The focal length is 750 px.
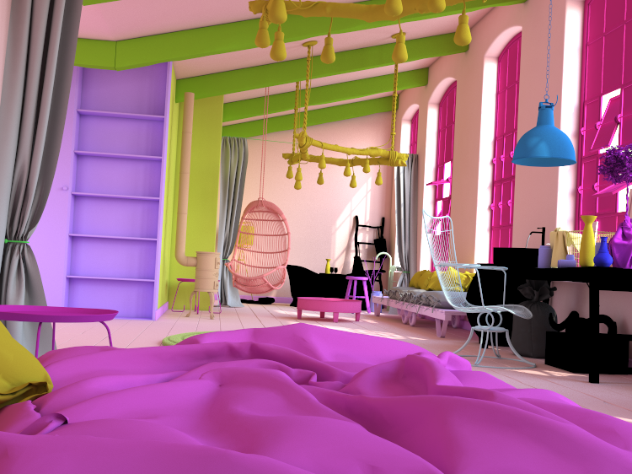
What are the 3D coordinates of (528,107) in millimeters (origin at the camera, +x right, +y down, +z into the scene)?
(2349, -1427, 8242)

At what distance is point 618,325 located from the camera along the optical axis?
20.2ft

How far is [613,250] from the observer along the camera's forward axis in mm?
5482

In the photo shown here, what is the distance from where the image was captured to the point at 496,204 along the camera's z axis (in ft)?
31.5

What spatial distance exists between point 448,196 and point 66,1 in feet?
29.4

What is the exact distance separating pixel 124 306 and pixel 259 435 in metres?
7.70

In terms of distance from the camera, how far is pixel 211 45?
7.91m

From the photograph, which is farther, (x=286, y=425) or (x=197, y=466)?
(x=286, y=425)

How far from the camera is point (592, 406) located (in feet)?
13.9

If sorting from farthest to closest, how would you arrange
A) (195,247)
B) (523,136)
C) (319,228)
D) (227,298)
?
(319,228) > (227,298) > (195,247) > (523,136)

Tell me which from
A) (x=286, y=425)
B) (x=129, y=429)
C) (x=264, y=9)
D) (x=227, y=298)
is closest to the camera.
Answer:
(x=129, y=429)

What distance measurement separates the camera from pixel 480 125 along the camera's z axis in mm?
9768

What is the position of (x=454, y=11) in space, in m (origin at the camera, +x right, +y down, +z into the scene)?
(1.54, -2.50, 8.31)

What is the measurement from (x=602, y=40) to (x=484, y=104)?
2.71 meters

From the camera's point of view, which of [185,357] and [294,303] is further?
[294,303]

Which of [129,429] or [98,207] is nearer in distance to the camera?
[129,429]

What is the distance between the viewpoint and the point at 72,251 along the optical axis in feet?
28.4

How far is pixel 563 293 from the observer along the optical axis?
7155mm

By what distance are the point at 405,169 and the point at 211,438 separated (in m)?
11.4

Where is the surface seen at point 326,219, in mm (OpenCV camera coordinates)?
(203, -331, 14347)

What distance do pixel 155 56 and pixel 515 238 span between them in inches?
173

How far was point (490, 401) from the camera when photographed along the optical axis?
57.0 inches

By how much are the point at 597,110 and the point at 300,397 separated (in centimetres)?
631
